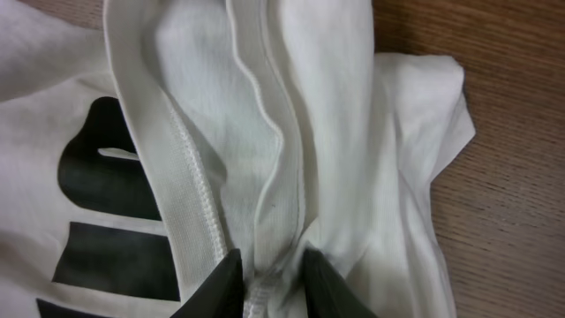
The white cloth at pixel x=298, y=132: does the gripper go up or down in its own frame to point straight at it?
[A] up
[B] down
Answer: [A] up
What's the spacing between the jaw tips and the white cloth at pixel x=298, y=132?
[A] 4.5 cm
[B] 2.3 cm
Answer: [A] 4.5 cm
